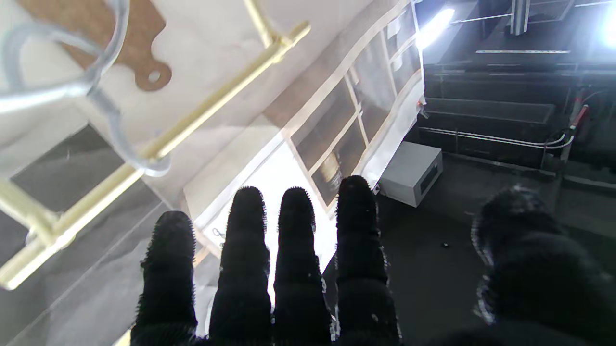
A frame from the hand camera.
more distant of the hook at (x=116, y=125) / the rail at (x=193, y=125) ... The hook.
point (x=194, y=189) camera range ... 52.6 cm.
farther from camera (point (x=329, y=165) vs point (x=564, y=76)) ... Point (x=564, y=76).
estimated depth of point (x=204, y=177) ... 53.7 cm.
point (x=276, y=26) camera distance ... 59.3 cm.
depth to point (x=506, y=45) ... 347.0 cm.
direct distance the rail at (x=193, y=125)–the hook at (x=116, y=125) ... 26.0 cm.
